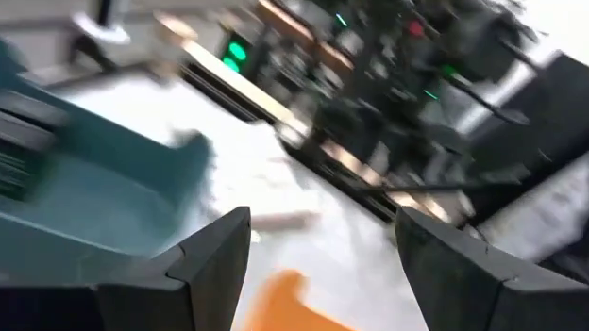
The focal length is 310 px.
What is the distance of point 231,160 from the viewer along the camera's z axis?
516mm

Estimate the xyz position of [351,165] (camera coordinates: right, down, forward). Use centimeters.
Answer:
(13.6, 0.0, 72.5)

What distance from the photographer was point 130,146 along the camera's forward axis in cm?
38.0

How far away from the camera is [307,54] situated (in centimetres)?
157.0

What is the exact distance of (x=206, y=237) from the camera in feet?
0.258

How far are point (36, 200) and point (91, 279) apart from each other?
0.485 feet

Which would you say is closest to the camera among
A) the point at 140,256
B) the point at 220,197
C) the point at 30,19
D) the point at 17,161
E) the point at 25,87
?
the point at 140,256

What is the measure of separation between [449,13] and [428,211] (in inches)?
14.48

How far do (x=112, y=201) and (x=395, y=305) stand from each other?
459 mm

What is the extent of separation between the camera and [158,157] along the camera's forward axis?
1.271ft

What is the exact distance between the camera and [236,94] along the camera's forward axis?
69.7 cm

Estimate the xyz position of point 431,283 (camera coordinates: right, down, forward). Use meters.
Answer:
(0.037, 0.032, 0.081)

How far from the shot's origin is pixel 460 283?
0.070 metres

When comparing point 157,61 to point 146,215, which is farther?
point 157,61

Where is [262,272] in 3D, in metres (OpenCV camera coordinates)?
(-0.044, 0.147, 0.421)

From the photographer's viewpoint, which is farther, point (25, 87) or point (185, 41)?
point (185, 41)

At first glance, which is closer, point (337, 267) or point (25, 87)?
point (25, 87)

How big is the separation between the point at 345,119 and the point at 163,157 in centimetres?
32.7

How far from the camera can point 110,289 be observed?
3.8 cm

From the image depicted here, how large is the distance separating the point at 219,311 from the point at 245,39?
220.3 cm

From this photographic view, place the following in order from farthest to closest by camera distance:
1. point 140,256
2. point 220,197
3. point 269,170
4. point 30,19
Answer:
point 30,19 > point 269,170 > point 220,197 > point 140,256

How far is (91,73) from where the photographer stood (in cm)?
50.0

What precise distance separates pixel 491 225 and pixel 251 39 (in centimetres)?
189.2
